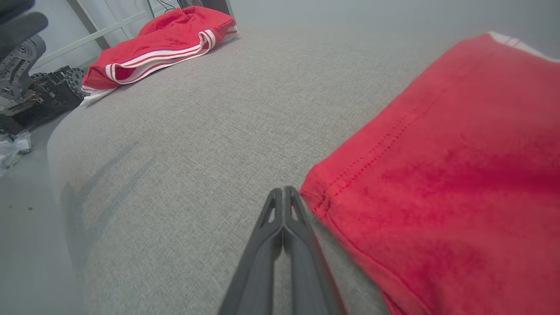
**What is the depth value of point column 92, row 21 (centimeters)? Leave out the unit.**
167.6

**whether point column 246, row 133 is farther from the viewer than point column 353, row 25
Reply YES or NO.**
NO

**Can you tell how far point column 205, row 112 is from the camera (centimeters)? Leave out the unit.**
21.2

